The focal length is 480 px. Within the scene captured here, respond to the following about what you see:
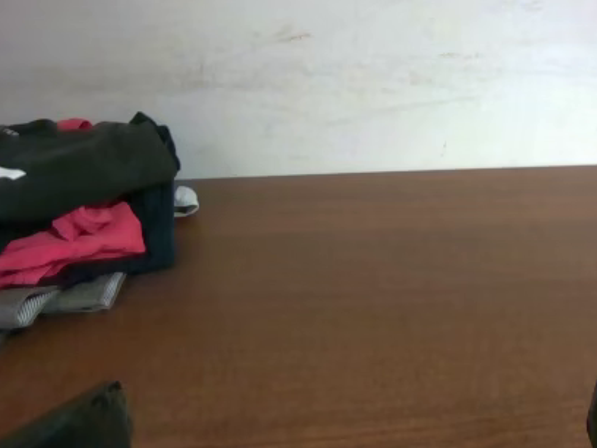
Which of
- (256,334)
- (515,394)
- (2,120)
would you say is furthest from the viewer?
(2,120)

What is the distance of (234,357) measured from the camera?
34.5 centimetres

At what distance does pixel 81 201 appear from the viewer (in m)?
0.413

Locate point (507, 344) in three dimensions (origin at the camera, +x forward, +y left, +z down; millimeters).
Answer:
(327, -152, 88)

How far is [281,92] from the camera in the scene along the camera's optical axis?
0.585 m

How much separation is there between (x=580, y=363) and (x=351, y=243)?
0.758 ft

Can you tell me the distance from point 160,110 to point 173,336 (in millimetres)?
332

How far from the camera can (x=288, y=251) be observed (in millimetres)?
466

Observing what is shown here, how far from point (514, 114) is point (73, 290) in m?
0.517

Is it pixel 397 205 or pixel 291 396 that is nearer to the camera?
pixel 291 396

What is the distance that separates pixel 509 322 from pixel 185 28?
466 mm

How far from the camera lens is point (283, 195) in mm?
577

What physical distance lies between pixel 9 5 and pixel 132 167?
272 mm

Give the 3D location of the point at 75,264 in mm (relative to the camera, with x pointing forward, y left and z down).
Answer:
(411, 178, 33)

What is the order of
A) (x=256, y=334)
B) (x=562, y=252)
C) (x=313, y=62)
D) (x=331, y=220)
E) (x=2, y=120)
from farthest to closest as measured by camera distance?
(x=2, y=120) → (x=313, y=62) → (x=331, y=220) → (x=562, y=252) → (x=256, y=334)

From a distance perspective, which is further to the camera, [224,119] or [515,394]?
[224,119]

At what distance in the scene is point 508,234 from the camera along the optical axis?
45.8 centimetres

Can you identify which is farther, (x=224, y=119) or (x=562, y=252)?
(x=224, y=119)

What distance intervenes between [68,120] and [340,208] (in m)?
0.324

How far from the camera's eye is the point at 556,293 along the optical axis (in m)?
0.371

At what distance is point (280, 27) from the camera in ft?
1.806

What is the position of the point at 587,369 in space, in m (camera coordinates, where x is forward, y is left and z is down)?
(0.298, -0.197, 0.100)

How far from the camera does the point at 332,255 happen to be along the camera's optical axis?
453 millimetres
